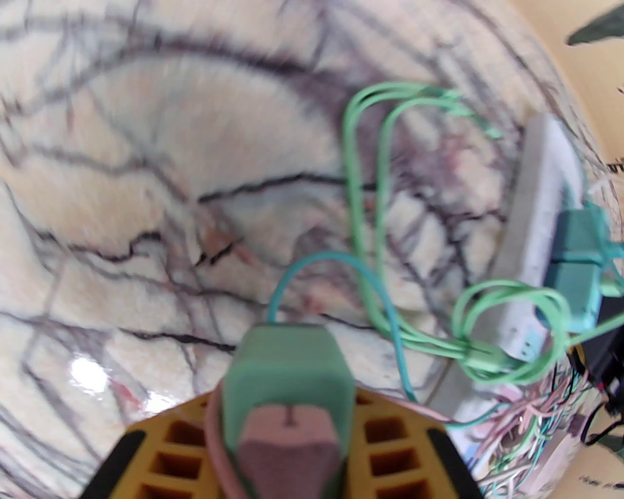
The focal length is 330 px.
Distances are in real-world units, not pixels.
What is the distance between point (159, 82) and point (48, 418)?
0.577 feet

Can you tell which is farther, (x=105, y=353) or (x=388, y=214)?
(x=388, y=214)

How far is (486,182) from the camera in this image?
7.17 inches

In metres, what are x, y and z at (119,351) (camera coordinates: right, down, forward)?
(-0.073, 0.048, 0.123)

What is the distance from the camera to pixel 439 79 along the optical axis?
0.173 meters

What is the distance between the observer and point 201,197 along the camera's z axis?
134 mm

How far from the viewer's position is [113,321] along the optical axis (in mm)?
122

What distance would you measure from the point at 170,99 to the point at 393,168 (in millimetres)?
115

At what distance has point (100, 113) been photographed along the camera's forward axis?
12.0cm

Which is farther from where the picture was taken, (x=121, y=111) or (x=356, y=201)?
(x=356, y=201)

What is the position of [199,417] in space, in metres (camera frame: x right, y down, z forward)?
(-0.021, 0.043, 0.069)

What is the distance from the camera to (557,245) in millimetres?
159

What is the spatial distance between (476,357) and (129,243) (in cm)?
17.3

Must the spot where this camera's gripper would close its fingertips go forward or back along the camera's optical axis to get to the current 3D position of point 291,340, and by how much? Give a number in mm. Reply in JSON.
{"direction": "back", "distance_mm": 24}

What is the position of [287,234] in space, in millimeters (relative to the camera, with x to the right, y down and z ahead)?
(1, -3, 144)

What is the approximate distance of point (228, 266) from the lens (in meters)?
0.137

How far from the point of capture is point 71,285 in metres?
0.117

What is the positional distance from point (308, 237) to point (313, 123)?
2.15 inches

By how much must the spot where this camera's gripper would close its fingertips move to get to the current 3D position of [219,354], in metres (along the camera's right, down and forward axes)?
(-0.024, 0.004, 0.043)

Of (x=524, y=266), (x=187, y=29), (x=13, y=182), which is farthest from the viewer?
(x=524, y=266)

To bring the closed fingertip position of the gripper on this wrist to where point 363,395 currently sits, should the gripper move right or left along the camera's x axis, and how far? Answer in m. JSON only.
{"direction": "right", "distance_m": 0.026}

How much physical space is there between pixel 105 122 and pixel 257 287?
101 mm

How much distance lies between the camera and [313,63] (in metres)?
0.149

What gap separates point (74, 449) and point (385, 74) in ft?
0.878

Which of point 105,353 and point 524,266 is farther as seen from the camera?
point 524,266

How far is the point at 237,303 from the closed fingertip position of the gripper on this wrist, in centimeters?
5.2

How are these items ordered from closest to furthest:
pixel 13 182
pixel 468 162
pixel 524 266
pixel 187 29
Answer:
pixel 13 182
pixel 187 29
pixel 524 266
pixel 468 162
